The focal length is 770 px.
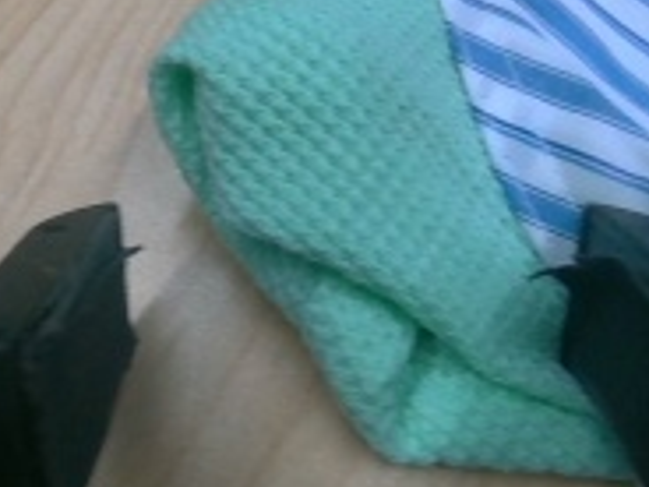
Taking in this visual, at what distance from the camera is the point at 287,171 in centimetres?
8.6

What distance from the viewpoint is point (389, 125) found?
8.9cm

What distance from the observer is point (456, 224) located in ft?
0.29

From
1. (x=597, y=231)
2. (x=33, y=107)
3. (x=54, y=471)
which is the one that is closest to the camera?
(x=54, y=471)

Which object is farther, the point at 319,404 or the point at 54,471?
the point at 319,404

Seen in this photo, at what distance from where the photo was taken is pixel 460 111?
95 millimetres

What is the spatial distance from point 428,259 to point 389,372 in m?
0.01

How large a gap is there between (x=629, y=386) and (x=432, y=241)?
2.5cm

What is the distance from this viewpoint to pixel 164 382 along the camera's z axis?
0.10 m

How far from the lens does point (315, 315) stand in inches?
3.38

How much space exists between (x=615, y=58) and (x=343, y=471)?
66 millimetres

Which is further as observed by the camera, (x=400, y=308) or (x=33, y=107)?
(x=33, y=107)

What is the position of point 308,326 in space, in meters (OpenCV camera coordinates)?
(-0.002, 0.010, 0.087)

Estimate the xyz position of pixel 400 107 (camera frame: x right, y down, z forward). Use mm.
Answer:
(9, -16, 90)

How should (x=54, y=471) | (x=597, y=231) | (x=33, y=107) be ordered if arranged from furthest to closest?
(x=33, y=107) > (x=597, y=231) > (x=54, y=471)

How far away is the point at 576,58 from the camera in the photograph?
0.10 metres

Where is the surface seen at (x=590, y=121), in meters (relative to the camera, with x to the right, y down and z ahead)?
(0.033, -0.015, 0.098)

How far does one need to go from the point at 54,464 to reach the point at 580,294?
2.29 inches

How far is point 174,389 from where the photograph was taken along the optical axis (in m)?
0.10

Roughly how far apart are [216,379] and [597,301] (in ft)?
0.17

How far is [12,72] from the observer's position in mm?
126
